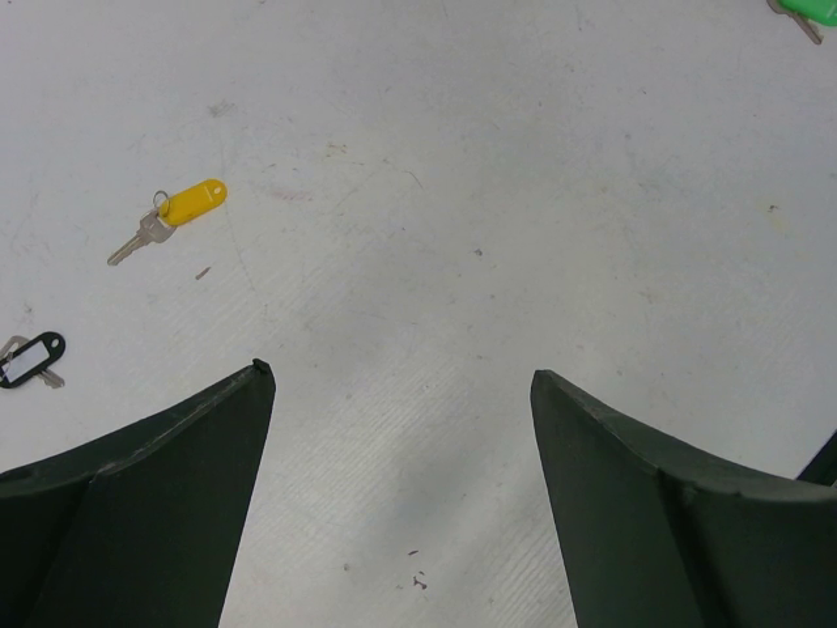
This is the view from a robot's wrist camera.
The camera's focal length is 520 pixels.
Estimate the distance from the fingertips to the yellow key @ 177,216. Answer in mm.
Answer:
278
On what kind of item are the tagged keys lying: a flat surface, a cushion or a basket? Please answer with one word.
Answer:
Surface
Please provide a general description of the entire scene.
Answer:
Several keys with coloured plastic tags lie spread out on a pale, scuffed surface. A yellow tag and a black tag are on the left, while a green tag is partly visible in the upper right corner. Two dark gripper fingers extend into the view from the bottom.
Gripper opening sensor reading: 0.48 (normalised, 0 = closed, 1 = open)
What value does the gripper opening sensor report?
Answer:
0.48 (normalised)
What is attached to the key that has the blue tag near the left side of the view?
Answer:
There is no blue tag there; the tags on the left side are yellow and black.
